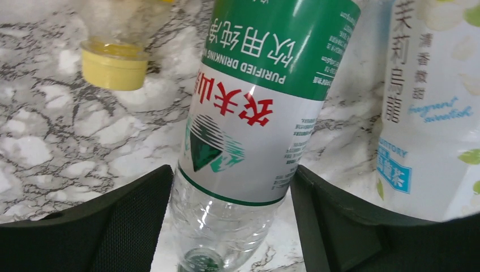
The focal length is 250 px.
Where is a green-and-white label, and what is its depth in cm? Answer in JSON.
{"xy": [272, 56], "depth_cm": 8.8}
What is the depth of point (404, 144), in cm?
12.7
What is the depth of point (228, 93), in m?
0.10
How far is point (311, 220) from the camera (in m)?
0.11
